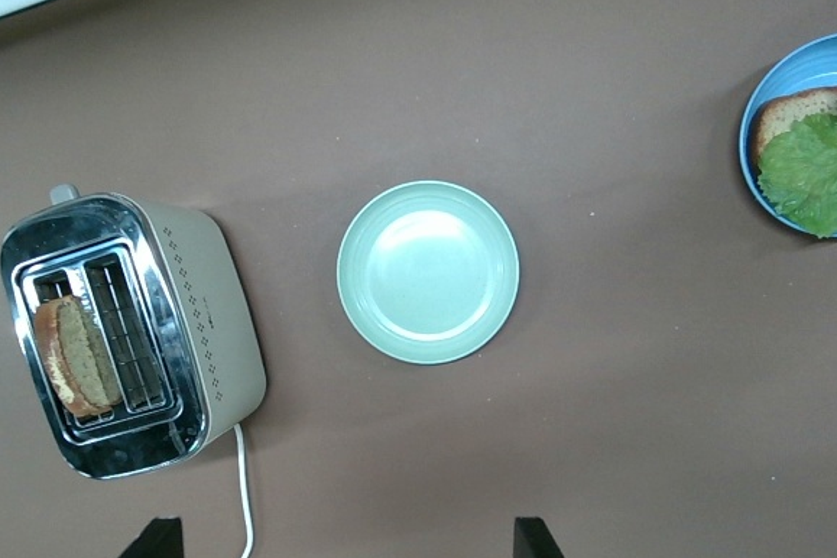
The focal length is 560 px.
> If a curtain were drawn across the photo starting from the left edge, would the slice seen at (71,347) be hidden before the centre is?
Yes
> Which side of the slice seen at (71,347) do I put my fingers on to slide it farther from the gripper, right or left, in the camera view?
Right
> If the gripper visits the toaster seen at (148,268) and then comes home, is the outward part of the trip rightward as seen from the wrist camera?
No
